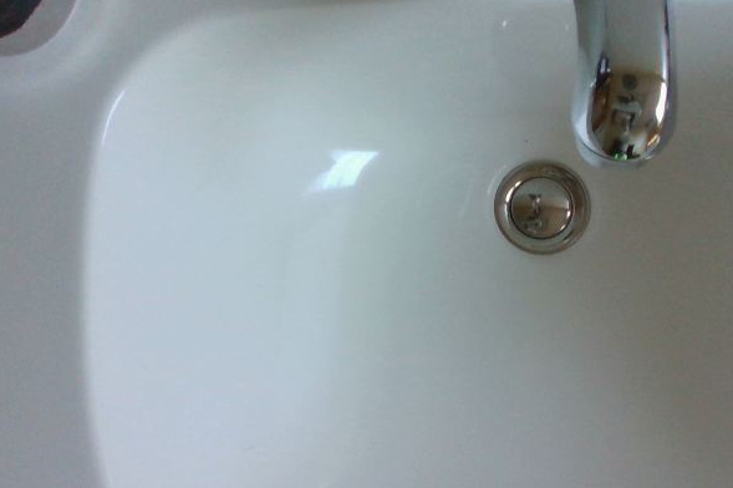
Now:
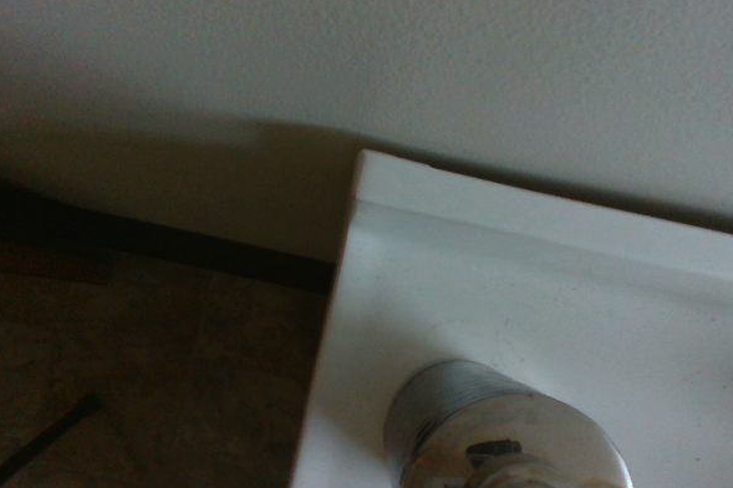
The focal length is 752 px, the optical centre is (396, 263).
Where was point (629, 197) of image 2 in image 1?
out of view
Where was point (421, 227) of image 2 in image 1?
out of view
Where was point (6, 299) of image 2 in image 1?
out of view
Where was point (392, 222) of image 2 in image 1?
out of view
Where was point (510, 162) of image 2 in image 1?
out of view
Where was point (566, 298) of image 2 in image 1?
out of view
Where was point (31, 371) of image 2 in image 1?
out of view
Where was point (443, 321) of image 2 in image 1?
out of view
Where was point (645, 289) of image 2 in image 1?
out of view
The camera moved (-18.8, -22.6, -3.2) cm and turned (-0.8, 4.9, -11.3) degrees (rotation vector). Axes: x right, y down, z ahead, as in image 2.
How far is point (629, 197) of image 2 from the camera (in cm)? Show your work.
Same point in image 1: out of view, so can't triangulate
Estimated depth: about 30.0 cm
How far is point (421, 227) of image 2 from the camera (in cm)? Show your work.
Same point in image 1: out of view, so can't triangulate
Estimated depth: about 31.2 cm
